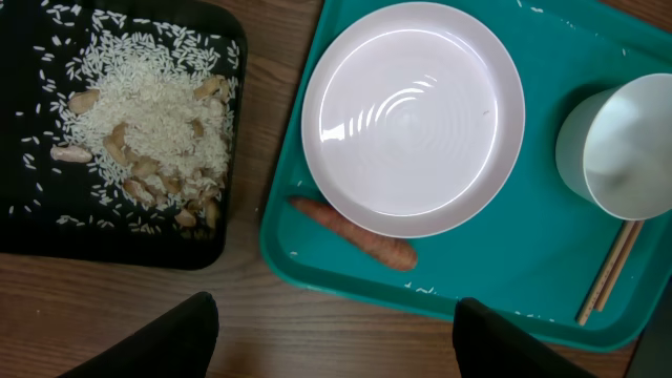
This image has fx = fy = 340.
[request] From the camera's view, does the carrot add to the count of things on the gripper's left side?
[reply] no
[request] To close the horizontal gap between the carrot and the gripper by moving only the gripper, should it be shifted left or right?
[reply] right
